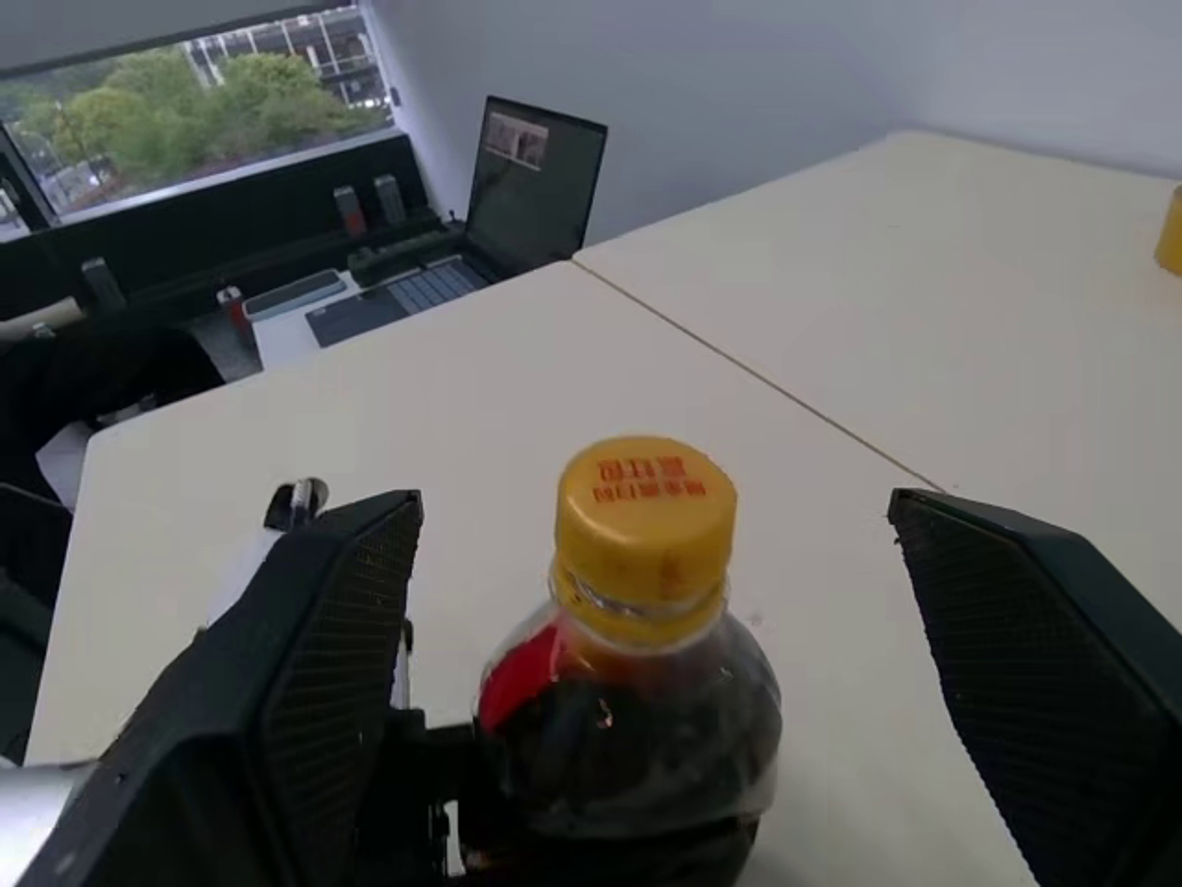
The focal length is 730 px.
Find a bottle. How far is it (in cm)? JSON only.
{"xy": [630, 701], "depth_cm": 11.1}
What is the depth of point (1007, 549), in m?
0.078
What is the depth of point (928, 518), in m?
0.095
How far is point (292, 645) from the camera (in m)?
0.063
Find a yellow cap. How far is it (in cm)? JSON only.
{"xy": [647, 507], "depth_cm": 9.5}
